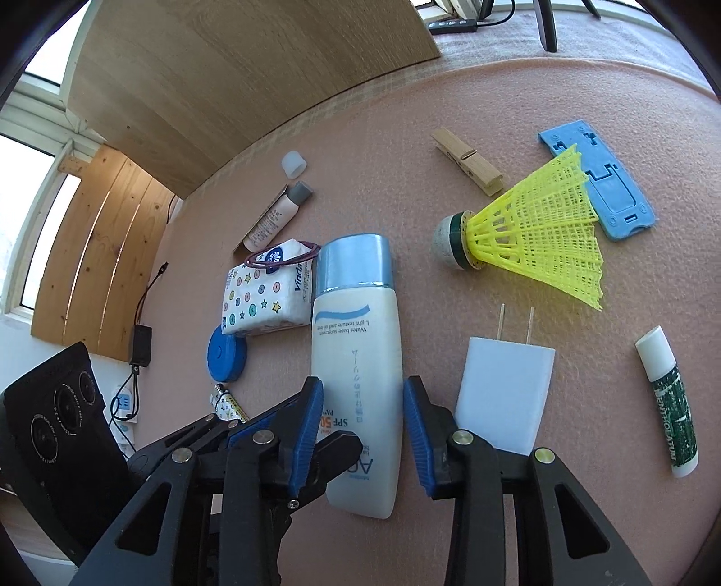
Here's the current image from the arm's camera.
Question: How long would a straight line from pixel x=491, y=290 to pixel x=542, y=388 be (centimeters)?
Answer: About 5.4 centimeters.

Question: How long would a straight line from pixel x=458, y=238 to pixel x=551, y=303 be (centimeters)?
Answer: About 5.1 centimeters.

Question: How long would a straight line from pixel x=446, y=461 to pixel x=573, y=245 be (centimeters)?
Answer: About 7.6 centimeters.

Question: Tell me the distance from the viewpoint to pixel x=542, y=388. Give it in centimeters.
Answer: Pixel x=542, y=388 sits about 8.0 centimeters away.

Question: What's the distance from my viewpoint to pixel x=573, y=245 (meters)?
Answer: I'd say 0.066 meters.

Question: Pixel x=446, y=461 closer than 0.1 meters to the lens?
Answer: Yes.

